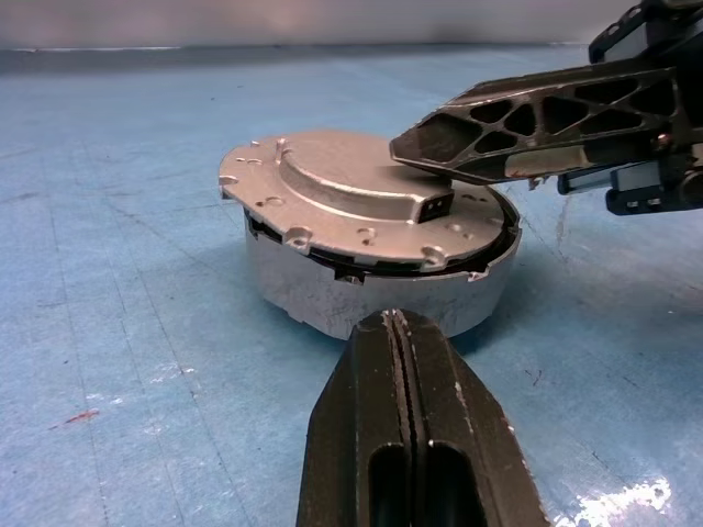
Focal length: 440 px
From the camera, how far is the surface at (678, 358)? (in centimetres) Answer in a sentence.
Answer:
Seen from the camera, the surface at (678, 358) lies at a depth of 14.2 cm.
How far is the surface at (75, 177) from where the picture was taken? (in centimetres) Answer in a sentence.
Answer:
The range from the camera to the surface at (75, 177) is 21.5 cm.
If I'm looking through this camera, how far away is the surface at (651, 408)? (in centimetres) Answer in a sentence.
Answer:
The surface at (651, 408) lies at roughly 12.5 cm from the camera.
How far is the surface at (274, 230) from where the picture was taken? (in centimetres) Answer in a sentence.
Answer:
In this image, the depth of the surface at (274, 230) is roughly 10.8 cm.
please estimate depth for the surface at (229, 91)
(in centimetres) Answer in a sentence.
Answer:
The z-distance from the camera to the surface at (229, 91) is 35.8 cm.
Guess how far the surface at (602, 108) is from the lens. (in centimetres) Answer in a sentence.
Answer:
Looking through the camera, the surface at (602, 108) is about 10.7 cm away.
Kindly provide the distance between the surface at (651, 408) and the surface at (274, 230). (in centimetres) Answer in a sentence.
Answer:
A straight line from the surface at (651, 408) to the surface at (274, 230) would be 11.9 cm long.
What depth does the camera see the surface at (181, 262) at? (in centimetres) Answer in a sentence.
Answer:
The z-distance from the camera to the surface at (181, 262) is 16.5 cm.
